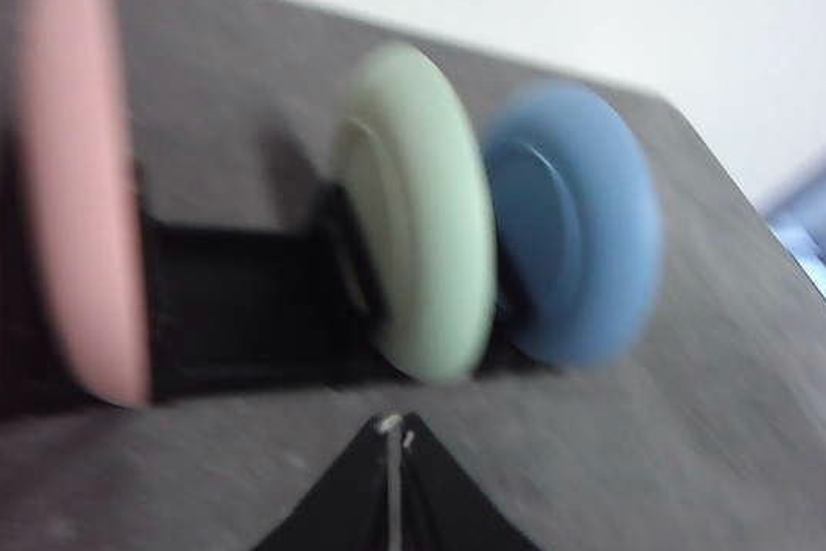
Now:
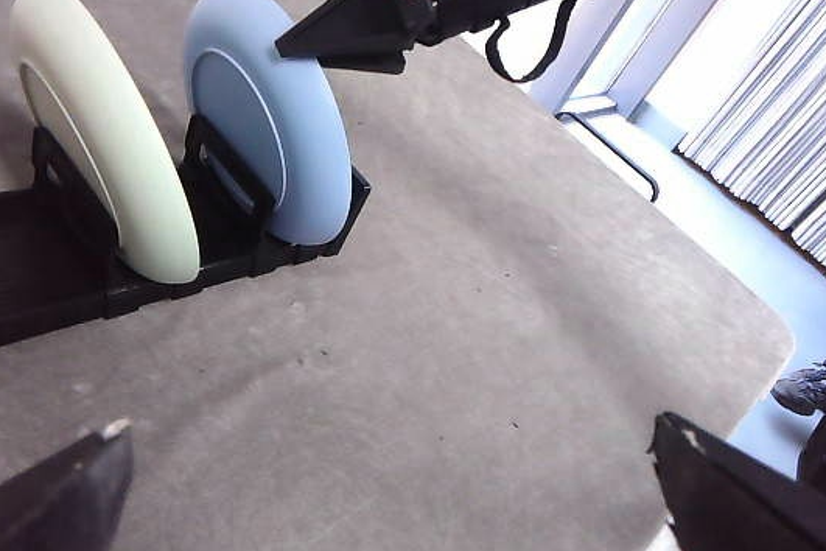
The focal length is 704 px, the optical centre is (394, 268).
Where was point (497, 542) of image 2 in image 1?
out of view
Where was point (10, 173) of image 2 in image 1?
[280, 210]
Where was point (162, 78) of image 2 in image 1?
hidden
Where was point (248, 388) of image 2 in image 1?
hidden
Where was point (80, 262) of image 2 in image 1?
[324, 321]
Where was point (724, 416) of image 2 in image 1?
out of view
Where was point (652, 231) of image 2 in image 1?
out of view
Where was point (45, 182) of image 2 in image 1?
[316, 232]
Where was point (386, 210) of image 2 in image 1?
hidden
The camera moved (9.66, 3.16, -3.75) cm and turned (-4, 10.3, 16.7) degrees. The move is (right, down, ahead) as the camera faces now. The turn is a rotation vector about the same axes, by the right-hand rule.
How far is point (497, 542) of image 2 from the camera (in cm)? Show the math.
In image 1: out of view, so can't triangulate
Depth by eye ≈ 48.2 cm
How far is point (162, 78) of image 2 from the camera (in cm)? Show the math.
In image 1: hidden, so can't triangulate
Depth by eye ≈ 70.1 cm
